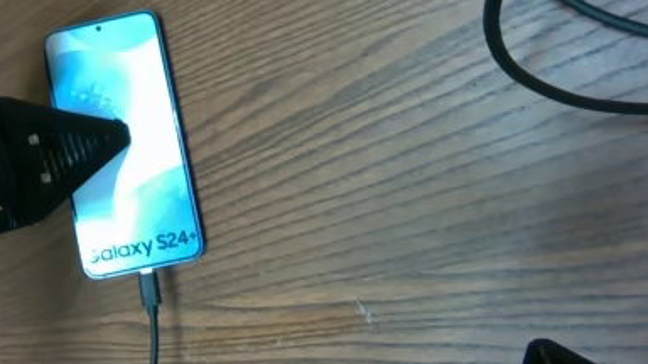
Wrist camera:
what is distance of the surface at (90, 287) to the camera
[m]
Around 0.379 m.
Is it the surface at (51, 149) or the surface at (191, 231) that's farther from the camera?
The surface at (191, 231).
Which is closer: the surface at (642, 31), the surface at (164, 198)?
The surface at (642, 31).
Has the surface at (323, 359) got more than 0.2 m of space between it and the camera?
Yes.
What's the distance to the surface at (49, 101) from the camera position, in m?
Around 0.383 m.
